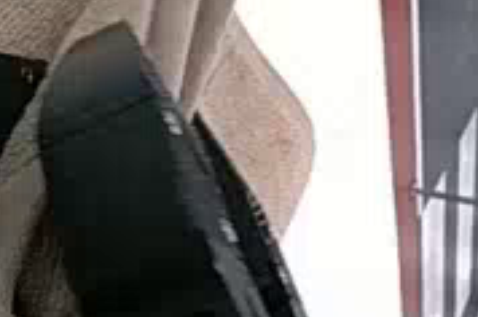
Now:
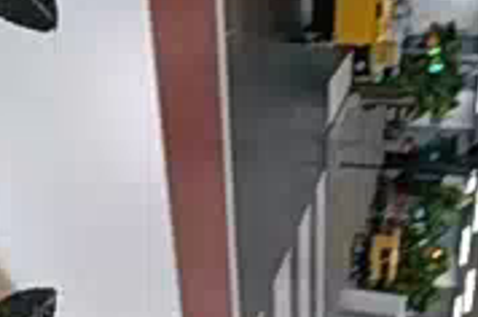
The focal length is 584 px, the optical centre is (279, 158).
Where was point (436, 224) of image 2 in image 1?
out of view
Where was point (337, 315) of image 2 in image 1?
out of view
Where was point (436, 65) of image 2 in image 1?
out of view
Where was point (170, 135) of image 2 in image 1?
out of view
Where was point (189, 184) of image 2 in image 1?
hidden
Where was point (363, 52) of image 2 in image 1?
out of view
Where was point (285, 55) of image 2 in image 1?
out of view
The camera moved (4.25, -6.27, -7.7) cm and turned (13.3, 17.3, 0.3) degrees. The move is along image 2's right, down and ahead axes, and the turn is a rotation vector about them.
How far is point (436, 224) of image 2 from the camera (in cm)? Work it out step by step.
Same point in image 1: out of view, so can't triangulate
Estimated depth ≈ 1396.3 cm
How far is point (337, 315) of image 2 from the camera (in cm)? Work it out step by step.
Same point in image 1: out of view, so can't triangulate
Estimated depth ≈ 806.9 cm
